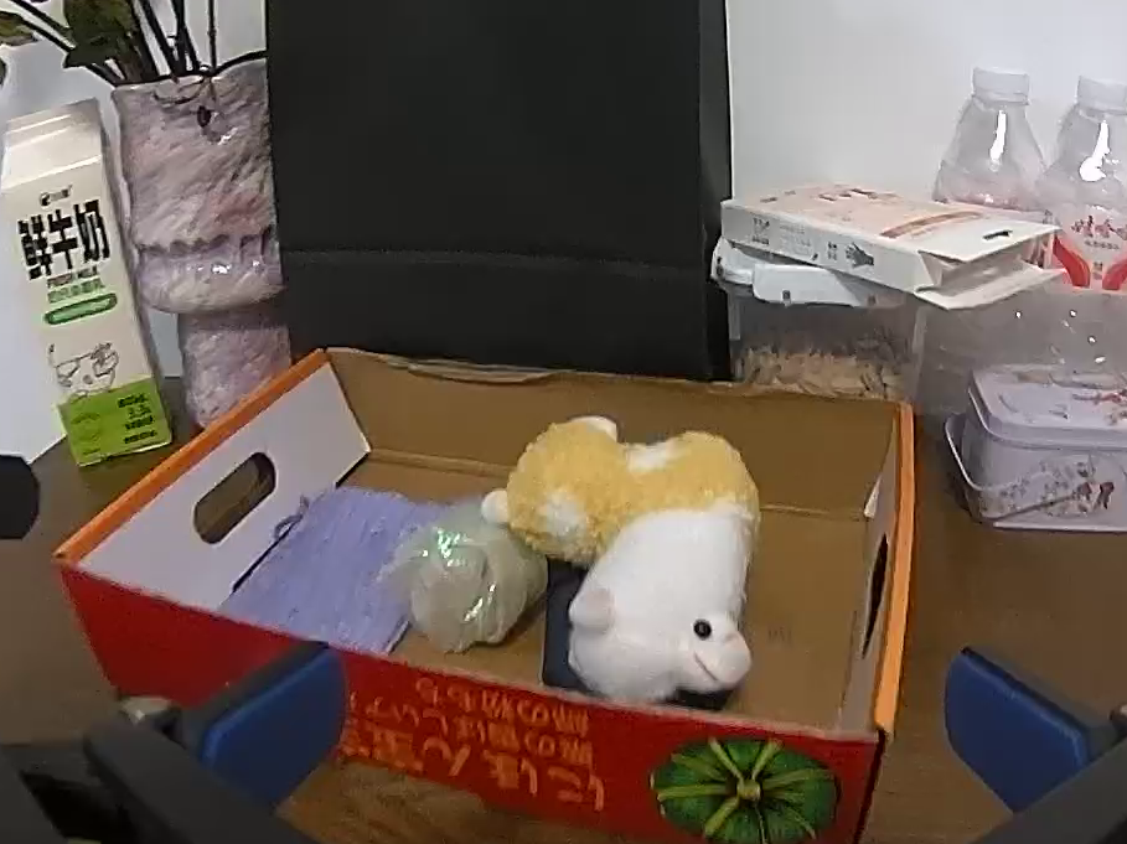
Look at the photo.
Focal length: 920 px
Input: If a plate must go to the left of both the purple knitted pouch and the yellow-and-white plush toy in the image, which one must it go beside, the purple knitted pouch or the yellow-and-white plush toy?
Output: the purple knitted pouch
Input: If the camera pans steadily, which direction, left or right, makes the purple knitted pouch drop out of view soonest?
Output: right
Input: Camera's view: is leftward or rightward the way to push the yellow-and-white plush toy so it ends up touching the pale green wrapped ball?
Output: leftward
